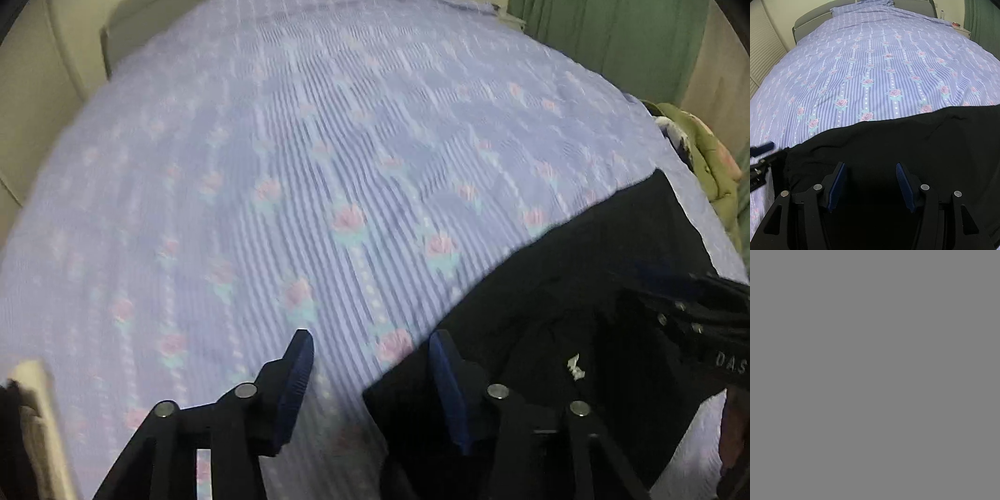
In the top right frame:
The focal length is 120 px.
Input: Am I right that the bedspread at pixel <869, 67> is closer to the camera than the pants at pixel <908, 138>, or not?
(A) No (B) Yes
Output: (A)
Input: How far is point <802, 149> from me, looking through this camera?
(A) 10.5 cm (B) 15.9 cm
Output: (B)
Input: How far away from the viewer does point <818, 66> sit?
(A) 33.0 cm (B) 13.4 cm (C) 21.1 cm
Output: (A)
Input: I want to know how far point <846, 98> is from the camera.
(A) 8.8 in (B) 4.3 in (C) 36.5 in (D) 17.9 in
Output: (A)
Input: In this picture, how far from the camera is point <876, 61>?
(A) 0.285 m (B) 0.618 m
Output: (A)
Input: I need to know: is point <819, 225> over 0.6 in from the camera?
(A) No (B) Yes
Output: (B)
